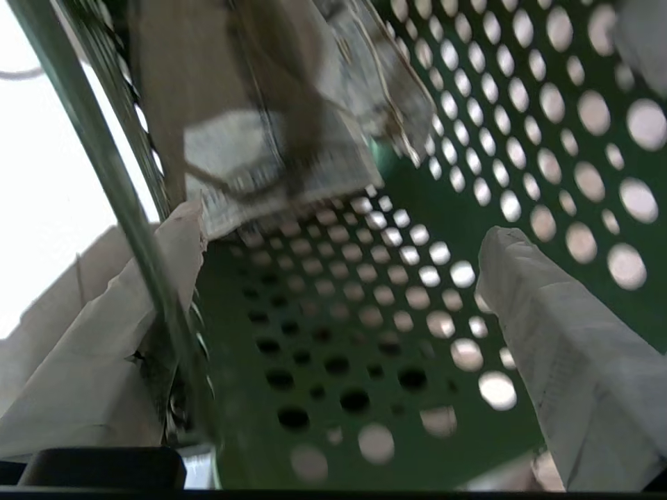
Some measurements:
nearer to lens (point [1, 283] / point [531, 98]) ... Point [531, 98].
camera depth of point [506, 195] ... 25 centimetres.
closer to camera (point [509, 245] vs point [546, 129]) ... Point [509, 245].
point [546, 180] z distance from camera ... 23 centimetres.
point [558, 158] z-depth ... 22 centimetres.
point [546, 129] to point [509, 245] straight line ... 13 centimetres.
